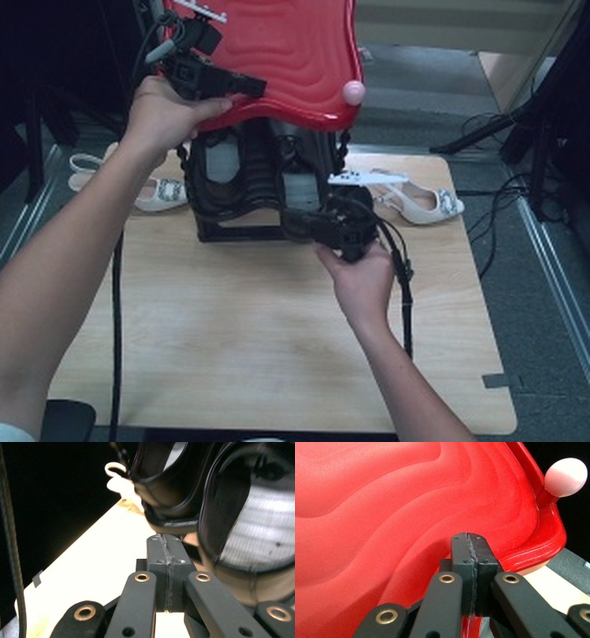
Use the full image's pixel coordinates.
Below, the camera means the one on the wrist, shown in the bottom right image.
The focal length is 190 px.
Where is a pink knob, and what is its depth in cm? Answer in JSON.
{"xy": [566, 477], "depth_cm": 15.2}
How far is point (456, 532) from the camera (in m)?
0.12
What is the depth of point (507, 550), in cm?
14.1
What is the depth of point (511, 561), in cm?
11.0
